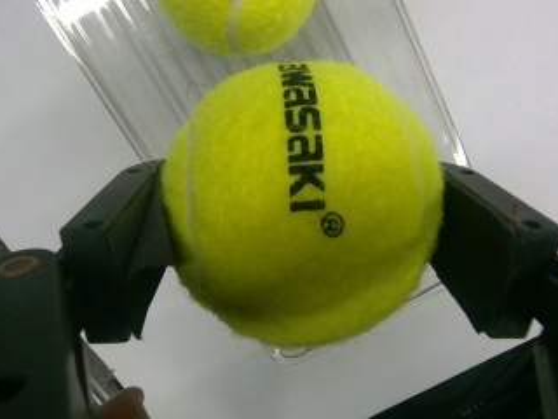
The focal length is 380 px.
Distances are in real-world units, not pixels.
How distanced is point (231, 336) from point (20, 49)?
0.623 feet

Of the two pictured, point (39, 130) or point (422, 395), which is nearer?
point (39, 130)

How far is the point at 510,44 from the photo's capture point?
0.640 feet

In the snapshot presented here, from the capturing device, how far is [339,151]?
6.3cm

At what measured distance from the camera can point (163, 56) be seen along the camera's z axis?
7.35 inches

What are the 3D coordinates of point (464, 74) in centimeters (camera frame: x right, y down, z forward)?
(9.7, -7.1, 19.8)

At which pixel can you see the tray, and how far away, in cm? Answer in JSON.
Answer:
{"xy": [117, 72], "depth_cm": 18.7}

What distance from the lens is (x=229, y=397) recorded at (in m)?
0.24

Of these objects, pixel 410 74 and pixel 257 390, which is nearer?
pixel 410 74

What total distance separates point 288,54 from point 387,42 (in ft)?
0.17

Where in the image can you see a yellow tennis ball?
(300,199)

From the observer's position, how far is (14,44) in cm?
18.2

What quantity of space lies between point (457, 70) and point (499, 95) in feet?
0.09

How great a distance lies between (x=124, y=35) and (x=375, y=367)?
0.792 ft

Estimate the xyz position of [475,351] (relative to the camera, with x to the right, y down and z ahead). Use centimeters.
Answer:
(12.9, 9.3, 24.7)

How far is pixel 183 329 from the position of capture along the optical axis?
0.23 m

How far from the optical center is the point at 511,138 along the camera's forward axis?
209 mm

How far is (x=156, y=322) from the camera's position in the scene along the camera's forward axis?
8.93 inches

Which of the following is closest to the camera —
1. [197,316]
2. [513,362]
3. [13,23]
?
[13,23]
